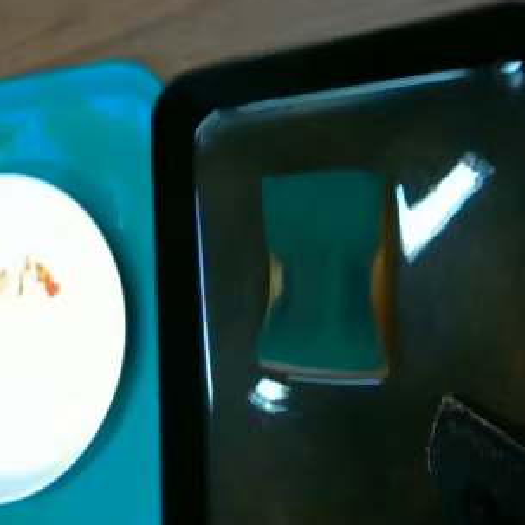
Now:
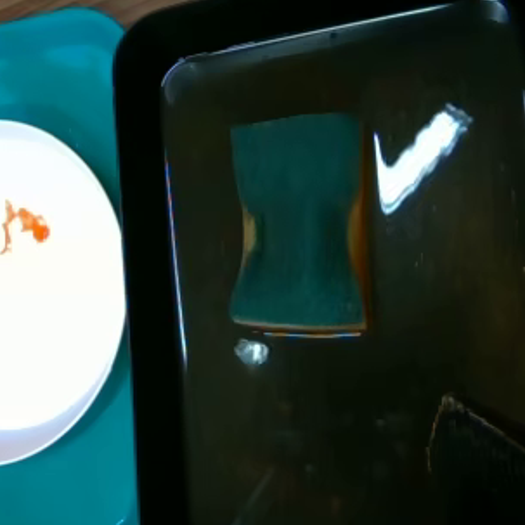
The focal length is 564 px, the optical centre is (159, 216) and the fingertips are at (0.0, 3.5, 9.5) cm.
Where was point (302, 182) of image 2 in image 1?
[328, 234]
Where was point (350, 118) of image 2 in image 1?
[374, 176]
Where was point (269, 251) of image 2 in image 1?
[295, 298]
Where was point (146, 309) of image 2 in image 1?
[174, 341]
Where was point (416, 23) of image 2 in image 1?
[437, 88]
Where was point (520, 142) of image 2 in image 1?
out of view
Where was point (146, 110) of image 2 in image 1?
[180, 158]
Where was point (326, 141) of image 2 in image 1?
[351, 196]
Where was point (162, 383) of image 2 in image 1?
[188, 412]
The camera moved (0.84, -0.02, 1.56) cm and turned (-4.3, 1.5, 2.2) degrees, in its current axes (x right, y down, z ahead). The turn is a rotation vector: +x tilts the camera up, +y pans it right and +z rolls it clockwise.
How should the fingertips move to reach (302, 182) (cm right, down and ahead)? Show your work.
Same point in image 1: (328, 234)
Lens distortion: small
With the camera's turn undone = (328, 234) rotated by (4.3, -1.5, -2.2) degrees = (312, 186)
Shift in x = 312 - 302 = 10 px
Pixels from centre = 312 - 159 = 153 px
Depth = (focal length × move right - pixels from centre × move ahead) / shift = (564 × 0.84 - 153 × 1.56) / 10 = (473.76 - 238.68) / 10 = 235.08 / 10 = 23.5 cm
Right of the camera = (x - centre x) × depth / focal length = (302 - 159) × 23.5 / 564 = 6.0 cm
Down from the camera = (y - centre y) × depth / focal length = (182 - 216) × 23.5 / 564 = -1.4 cm
From the fingertips = (right, down, depth) - fingertips = (6.0, -1.4, 23.5) - (0.0, 3.5, 9.5) = (6.0, -4.9, 14.0) cm
Is that point where the fingertips would close? no
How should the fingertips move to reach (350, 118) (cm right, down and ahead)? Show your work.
Same point in image 1: (374, 176)
Lens distortion: small
With the camera's turn undone = (374, 176) rotated by (4.3, -1.5, -2.2) degrees = (357, 126)
Shift in y = 126 - 118 = 8 px, too small to triangulate
Depth ≈ 23.7 cm
Right of the camera = (x - centre x) × depth / focal length = (350 - 159) × 23.7 / 564 = 8.0 cm
Down from the camera = (y - centre y) × depth / focal length = (118 - 216) × 23.7 / 564 = -4.1 cm
From the fingertips = (right, down, depth) - fingertips = (8.0, -4.1, 23.7) - (0.0, 3.5, 9.5) = (8.0, -7.6, 14.2) cm
Is that point where the fingertips would close? no
